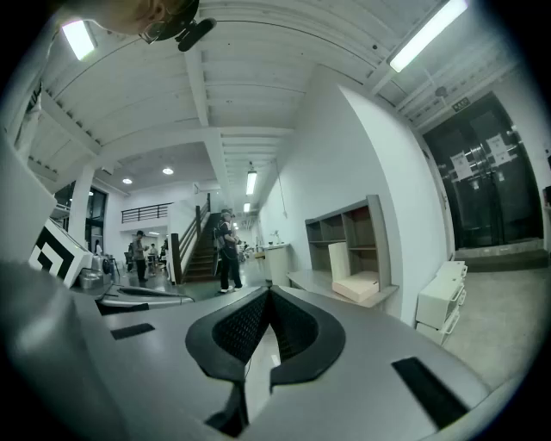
Measured from the camera, the desk at pixel (317, 282) is 104 cm away.
The vector from the surface at (277, 257) to the desk at pixel (317, 282) has a length of 96 cm.
Measured from the camera, the surface at (251, 106) is 136 cm away.
Of the surface at (175, 215) and the surface at (361, 111), nearest the camera position is the surface at (361, 111).
Looking through the camera, the surface at (226, 158) is about 234 cm away.
Of the surface at (168, 143) and the surface at (256, 189), the more remote from the camera is the surface at (256, 189).
